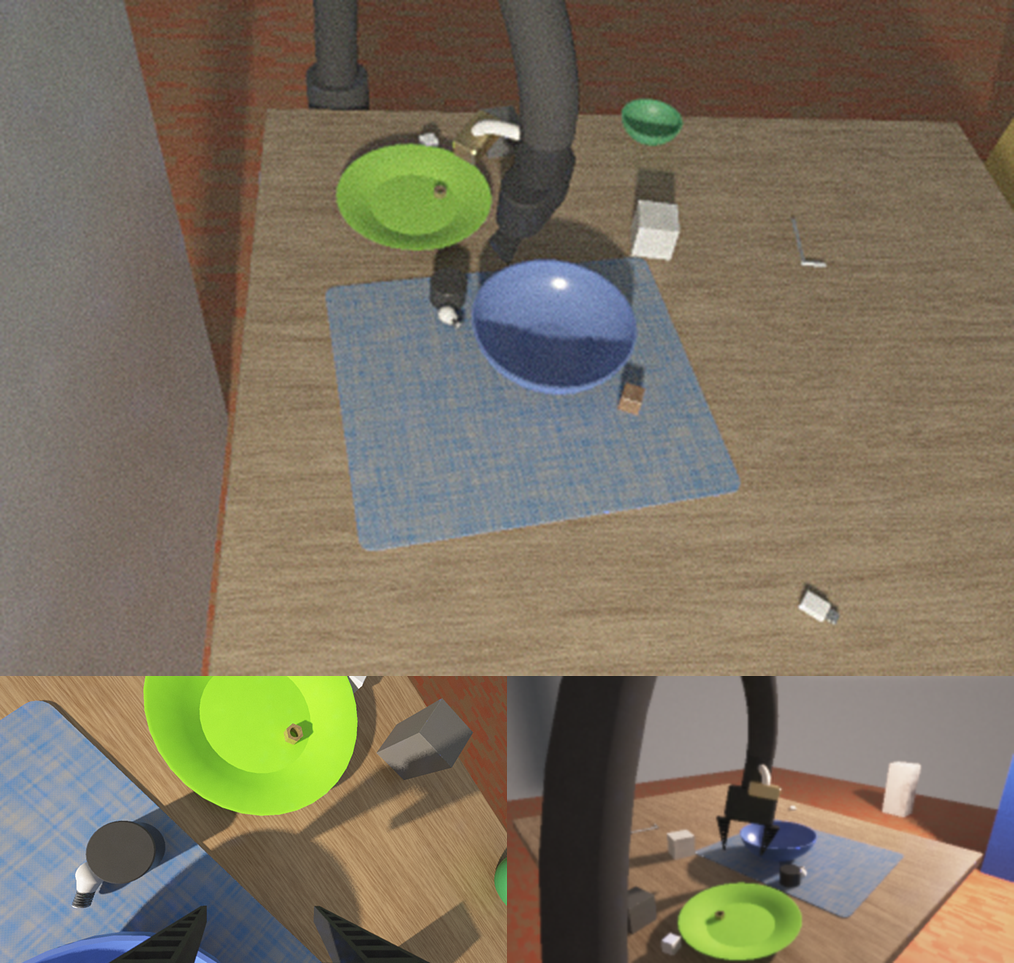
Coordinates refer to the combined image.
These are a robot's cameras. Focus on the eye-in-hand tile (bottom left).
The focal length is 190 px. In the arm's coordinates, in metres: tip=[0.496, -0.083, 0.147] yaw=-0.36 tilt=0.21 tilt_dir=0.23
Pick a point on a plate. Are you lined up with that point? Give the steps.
Plate: at (248, 737)
Going straight down, the gripper lands at: (247, 890)
Offset right in the picture: about -0.003 m
Offset up in the picture: about 0.149 m
Picture right, in the arm's axes = (cos(yaw), sin(yaw)) = (cos(-0.36), sin(-0.36)) = (0.936, -0.352)
Picture up, in the arm's axes = (-sin(yaw), cos(yaw)) = (0.352, 0.936)
Move = offset right * picture right + offset up * picture up = -0.003 * (0.936, -0.352) + 0.149 * (0.352, 0.936) = (0.050, 0.141) m
New position = tip + move = (0.496, -0.083) + (0.050, 0.141) = (0.546, 0.058) m
Distance to move = sqrt(0.050^2 + 0.141^2) = 0.150 m
Lined up (within 0.02 m)? 0.150 >= 0.02, so no
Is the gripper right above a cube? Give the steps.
Cube: at (425, 742)
Going straight down, the gripper lands at: (247, 890)
Offset right in the picture: about 0.157 m
Offset up in the picture: about 0.141 m
Picture right, in the arm's axes = (cos(yaw), sin(yaw)) = (cos(-0.36), sin(-0.36)) = (0.936, -0.352)
Picture up, in the arm's axes = (-sin(yaw), cos(yaw)) = (0.352, 0.936)
Move = offset right * picture right + offset up * picture up = 0.157 * (0.936, -0.352) + 0.141 * (0.352, 0.936) = (0.197, 0.077) m
New position = tip + move = (0.496, -0.083) + (0.197, 0.077) = (0.693, -0.006) m
Distance to move = sqrt(0.197^2 + 0.077^2) = 0.212 m
Lined up (within 0.02 m)? 0.212 >= 0.02, so no
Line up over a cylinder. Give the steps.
Cylinder: at (124, 851)
Going straight down, the gripper lands at: (247, 890)
Offset right in the picture: about -0.095 m
Offset up in the picture: about 0.041 m
Picture right, in the arm's axes = (cos(yaw), sin(yaw)) = (cos(-0.36), sin(-0.36)) = (0.936, -0.352)
Picture up, in the arm's axes = (-sin(yaw), cos(yaw)) = (0.352, 0.936)
Move = offset right * picture right + offset up * picture up = -0.095 * (0.936, -0.352) + 0.041 * (0.352, 0.936) = (-0.074, 0.072) m
New position = tip + move = (0.496, -0.083) + (-0.074, 0.072) = (0.422, -0.011) m
Distance to move = sqrt((-0.074)^2 + 0.072^2) = 0.103 m
Lined up already (within 0.02 m)? 0.103 >= 0.02, so no
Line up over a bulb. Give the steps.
Bulb: at (85, 886)
Going straight down, the gripper lands at: (247, 890)
Offset right in the picture: about -0.125 m
Offset up in the picture: about 0.014 m
Picture right, in the arm's axes = (cos(yaw), sin(yaw)) = (cos(-0.36), sin(-0.36)) = (0.936, -0.352)
Picture up, in the arm's axes = (-sin(yaw), cos(yaw)) = (0.352, 0.936)
Move = offset right * picture right + offset up * picture up = -0.125 * (0.936, -0.352) + 0.014 * (0.352, 0.936) = (-0.112, 0.057) m
New position = tip + move = (0.496, -0.083) + (-0.112, 0.057) = (0.384, -0.026) m
Distance to move = sqrt((-0.112)^2 + 0.057^2) = 0.126 m
Lined up already (within 0.02 m)? 0.126 >= 0.02, so no
